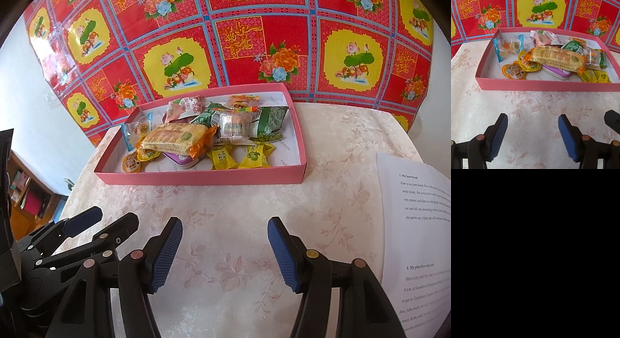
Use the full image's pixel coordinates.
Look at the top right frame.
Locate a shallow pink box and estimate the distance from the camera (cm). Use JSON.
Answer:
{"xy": [551, 85], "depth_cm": 16.1}

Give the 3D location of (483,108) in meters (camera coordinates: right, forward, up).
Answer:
(-0.080, 0.152, -0.036)

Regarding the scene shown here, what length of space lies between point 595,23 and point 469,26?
343 mm

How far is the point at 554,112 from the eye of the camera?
6.17 inches

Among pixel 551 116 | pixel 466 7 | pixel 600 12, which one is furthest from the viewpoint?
pixel 600 12

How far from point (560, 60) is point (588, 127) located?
113 mm

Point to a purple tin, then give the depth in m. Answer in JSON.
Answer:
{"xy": [558, 73], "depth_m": 0.185}

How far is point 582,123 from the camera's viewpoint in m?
0.15

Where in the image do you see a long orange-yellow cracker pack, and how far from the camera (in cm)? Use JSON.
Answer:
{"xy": [558, 57], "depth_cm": 16.8}

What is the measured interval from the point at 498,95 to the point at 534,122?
7.1cm

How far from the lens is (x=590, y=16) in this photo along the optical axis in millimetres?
217

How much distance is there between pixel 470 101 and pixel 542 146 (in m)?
0.13

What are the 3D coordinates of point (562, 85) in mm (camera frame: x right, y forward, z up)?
(42, 162, -2)

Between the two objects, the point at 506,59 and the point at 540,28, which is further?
the point at 540,28

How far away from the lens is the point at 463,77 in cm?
18.3

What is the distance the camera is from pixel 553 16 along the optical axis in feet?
0.75

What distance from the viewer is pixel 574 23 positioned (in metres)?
0.24

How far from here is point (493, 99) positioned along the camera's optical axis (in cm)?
16.2

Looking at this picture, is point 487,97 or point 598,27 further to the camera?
point 598,27

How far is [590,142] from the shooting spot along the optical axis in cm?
6.8

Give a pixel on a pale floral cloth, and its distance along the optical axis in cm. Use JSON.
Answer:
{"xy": [519, 108], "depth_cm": 15.7}
